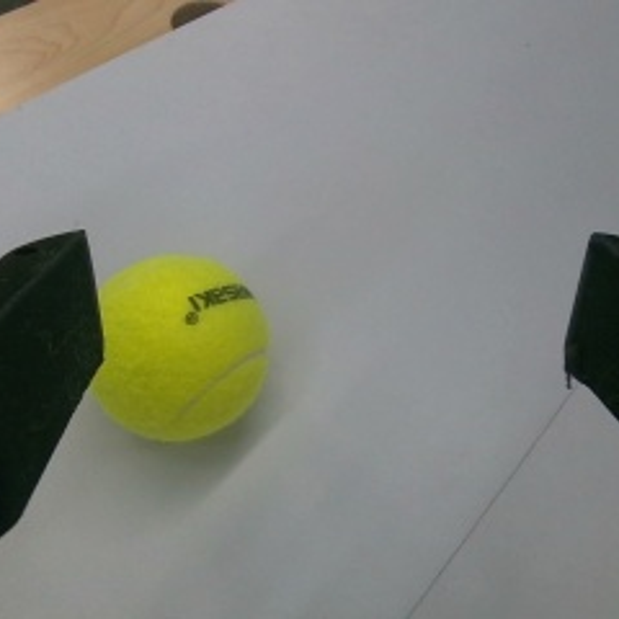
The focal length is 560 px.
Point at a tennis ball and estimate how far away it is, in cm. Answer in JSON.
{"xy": [184, 346], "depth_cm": 17.1}
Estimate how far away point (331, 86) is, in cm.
32.7
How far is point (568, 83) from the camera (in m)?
0.362
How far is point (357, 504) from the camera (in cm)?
21.2
